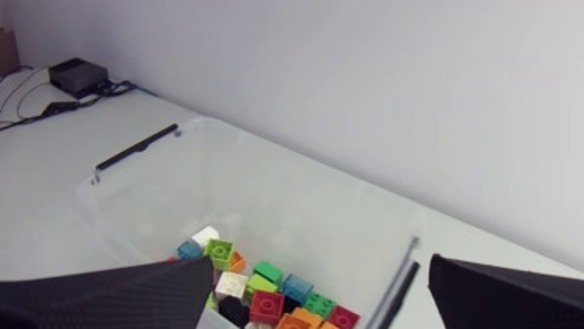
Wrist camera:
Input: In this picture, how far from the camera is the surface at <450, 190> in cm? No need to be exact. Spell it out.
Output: Fifty-five centimetres.
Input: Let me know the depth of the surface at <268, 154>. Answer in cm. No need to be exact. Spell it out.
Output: Thirty-seven centimetres.
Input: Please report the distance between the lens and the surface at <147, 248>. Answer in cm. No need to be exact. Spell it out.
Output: Thirty-eight centimetres.
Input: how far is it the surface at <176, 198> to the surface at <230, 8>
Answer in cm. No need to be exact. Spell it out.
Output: Forty-one centimetres.
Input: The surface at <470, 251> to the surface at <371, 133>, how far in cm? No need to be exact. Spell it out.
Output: Twenty-five centimetres.
